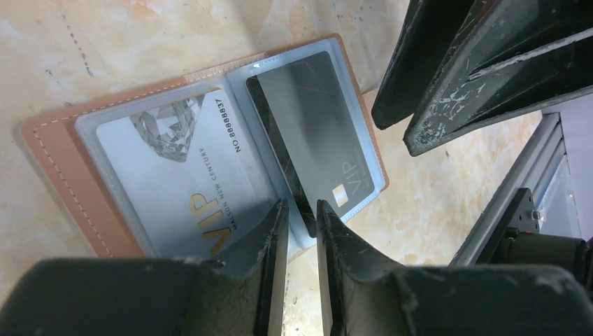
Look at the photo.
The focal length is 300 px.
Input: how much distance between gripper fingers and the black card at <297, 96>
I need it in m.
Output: Measured at the fingertips, my distance to the black card at <297, 96> is 0.055 m.
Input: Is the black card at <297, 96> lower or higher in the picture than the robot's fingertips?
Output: In the picture, the black card at <297, 96> appears higher than the robot's fingertips.
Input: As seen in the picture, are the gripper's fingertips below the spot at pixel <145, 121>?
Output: Yes.
